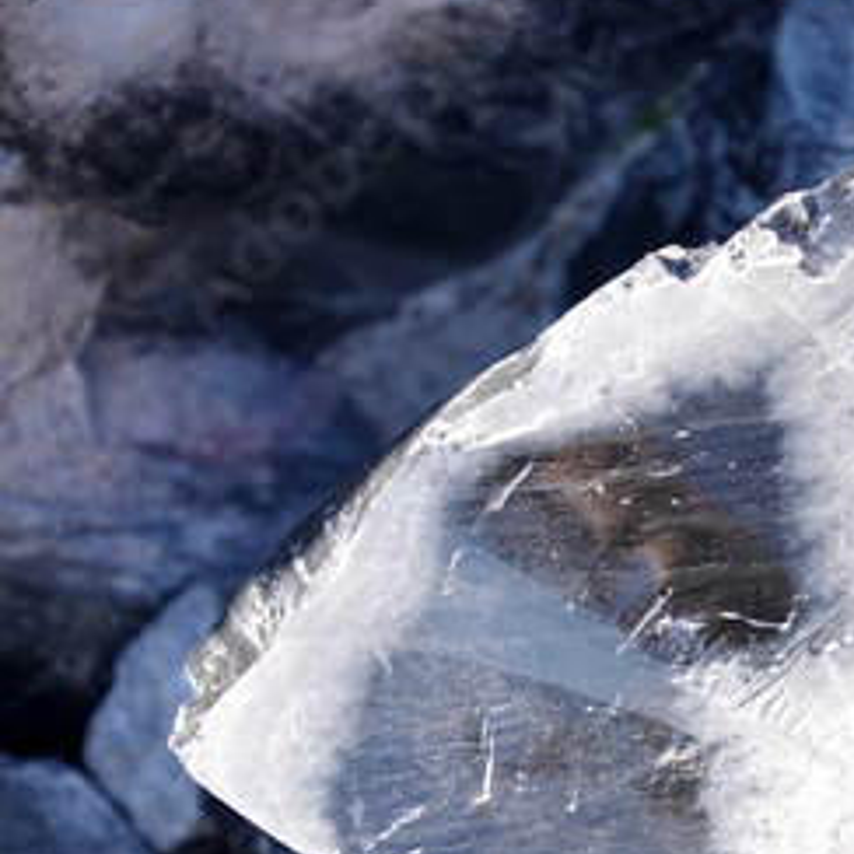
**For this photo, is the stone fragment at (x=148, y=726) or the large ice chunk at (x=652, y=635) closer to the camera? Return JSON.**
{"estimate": "large ice chunk"}

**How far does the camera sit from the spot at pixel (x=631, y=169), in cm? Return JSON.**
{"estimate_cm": 77.4}

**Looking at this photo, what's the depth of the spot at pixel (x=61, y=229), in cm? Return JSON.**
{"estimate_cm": 71.6}

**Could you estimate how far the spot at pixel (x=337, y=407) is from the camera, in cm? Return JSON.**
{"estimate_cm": 77.4}

